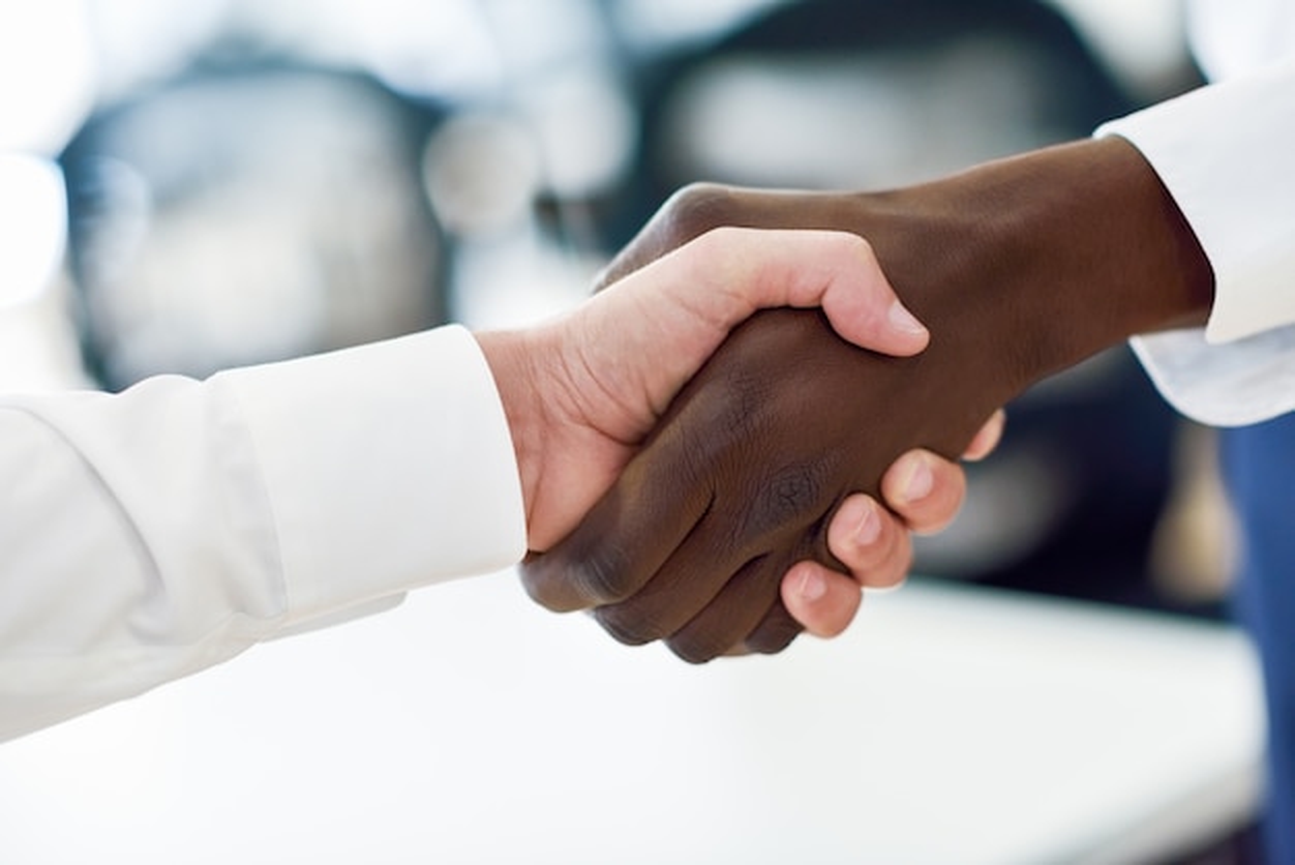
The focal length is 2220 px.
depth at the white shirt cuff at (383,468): 24.2 inches
